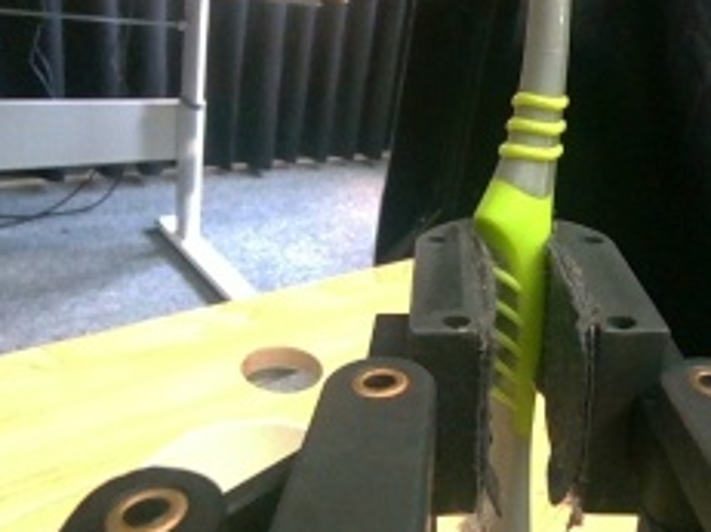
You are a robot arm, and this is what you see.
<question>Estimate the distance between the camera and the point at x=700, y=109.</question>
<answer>I'd estimate 1.16 m.</answer>
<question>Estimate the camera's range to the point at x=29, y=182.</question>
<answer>It's 2.14 m away.</answer>
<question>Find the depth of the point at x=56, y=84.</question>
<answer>Its depth is about 1.89 m.</answer>
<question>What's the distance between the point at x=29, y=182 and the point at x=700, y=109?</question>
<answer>The distance is about 1.88 m.</answer>
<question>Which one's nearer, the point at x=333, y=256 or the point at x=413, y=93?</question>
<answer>That's the point at x=413, y=93.</answer>
